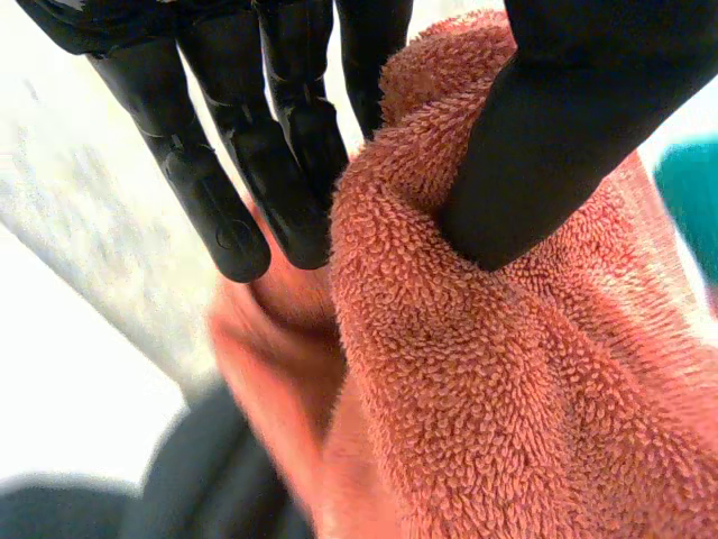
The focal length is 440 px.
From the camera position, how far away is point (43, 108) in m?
0.464

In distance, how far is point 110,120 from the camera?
47.8cm

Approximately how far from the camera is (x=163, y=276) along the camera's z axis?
0.510 metres

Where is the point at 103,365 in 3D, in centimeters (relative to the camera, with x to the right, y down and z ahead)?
(-25.3, 9.1, 43.2)

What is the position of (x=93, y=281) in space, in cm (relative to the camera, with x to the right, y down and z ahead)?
(-30.3, 0.9, 49.7)

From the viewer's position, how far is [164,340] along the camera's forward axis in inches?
20.50

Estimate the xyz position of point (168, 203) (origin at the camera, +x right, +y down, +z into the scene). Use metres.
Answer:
(-0.218, -0.079, 0.501)

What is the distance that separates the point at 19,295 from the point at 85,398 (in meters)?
0.116

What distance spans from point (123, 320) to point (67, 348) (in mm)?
101

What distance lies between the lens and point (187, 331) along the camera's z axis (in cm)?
52.4

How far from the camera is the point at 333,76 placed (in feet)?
1.680

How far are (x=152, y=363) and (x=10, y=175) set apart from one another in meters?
0.251

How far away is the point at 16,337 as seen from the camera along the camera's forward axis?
0.371m

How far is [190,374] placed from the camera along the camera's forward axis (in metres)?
0.531

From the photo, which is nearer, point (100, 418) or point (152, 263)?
point (100, 418)

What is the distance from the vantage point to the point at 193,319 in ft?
1.718

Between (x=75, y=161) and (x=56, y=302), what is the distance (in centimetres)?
15.5

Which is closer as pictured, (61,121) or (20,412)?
(20,412)

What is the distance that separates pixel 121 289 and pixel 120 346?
6.7 centimetres

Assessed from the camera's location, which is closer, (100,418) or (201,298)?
(100,418)

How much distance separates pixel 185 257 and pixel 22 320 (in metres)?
0.168
